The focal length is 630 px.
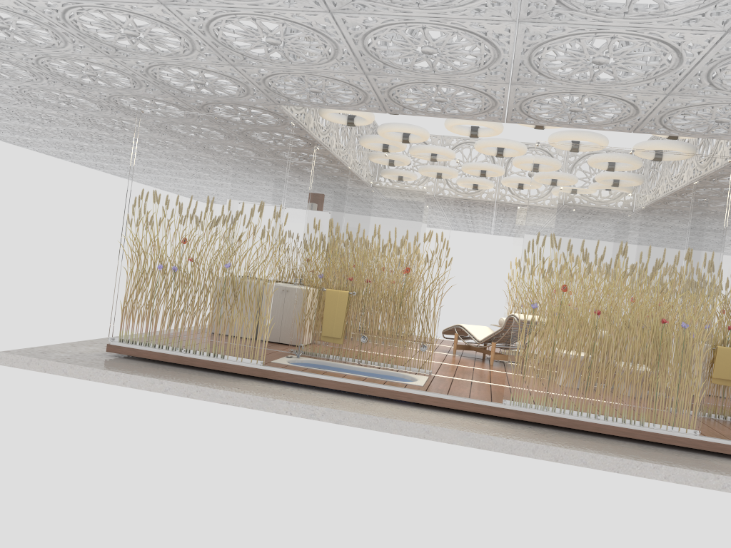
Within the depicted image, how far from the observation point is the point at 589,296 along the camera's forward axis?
6.07 m

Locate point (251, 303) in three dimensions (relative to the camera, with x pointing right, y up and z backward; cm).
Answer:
(-120, -31, -670)

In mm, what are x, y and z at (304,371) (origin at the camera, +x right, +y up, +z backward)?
(-644, -1028, -6680)

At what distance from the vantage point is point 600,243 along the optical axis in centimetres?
606

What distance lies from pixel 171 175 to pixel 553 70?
416 cm

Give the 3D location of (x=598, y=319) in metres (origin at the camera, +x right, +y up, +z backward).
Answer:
(2.23, -0.43, -6.05)

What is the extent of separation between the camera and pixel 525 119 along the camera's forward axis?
243 inches

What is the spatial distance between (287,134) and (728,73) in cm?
511

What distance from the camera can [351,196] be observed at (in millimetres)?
7803

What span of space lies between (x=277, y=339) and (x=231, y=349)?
1944 mm

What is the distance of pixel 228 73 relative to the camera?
19.4ft

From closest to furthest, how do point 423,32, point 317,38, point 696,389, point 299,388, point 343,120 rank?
point 423,32
point 317,38
point 696,389
point 299,388
point 343,120

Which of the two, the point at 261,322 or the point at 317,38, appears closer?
the point at 317,38

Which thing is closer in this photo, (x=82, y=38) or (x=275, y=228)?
(x=82, y=38)

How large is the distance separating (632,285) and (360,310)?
124 inches

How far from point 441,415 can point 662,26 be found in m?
3.84

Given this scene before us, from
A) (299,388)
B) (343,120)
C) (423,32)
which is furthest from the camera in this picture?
(343,120)

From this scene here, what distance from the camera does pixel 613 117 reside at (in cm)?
575

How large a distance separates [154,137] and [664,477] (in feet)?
19.7

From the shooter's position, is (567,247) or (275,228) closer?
(567,247)

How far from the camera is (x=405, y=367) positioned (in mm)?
7632

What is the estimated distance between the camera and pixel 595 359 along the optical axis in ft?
19.8

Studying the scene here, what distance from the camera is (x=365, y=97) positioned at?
611cm
